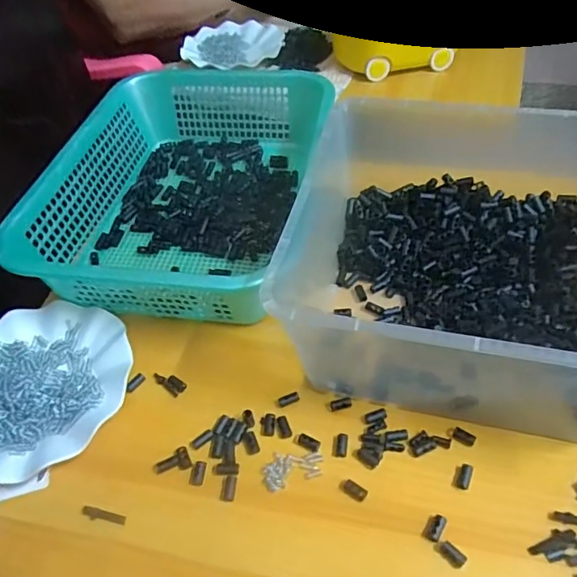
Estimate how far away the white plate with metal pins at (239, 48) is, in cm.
94.0
